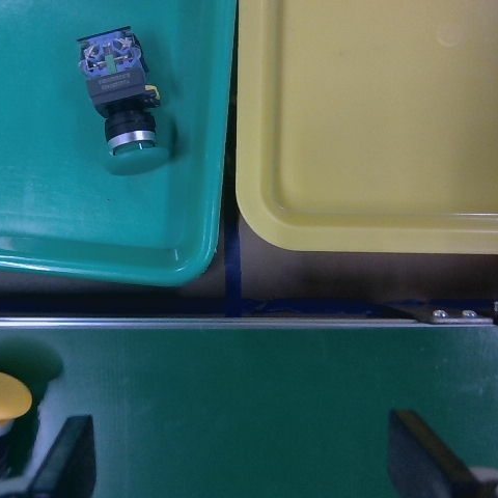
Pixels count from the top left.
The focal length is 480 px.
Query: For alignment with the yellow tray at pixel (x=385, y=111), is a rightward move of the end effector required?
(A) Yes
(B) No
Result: A
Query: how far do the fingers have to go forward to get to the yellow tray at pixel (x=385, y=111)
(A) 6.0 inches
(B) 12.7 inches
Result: A
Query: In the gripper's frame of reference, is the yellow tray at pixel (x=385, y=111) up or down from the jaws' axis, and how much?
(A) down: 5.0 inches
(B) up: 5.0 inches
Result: B
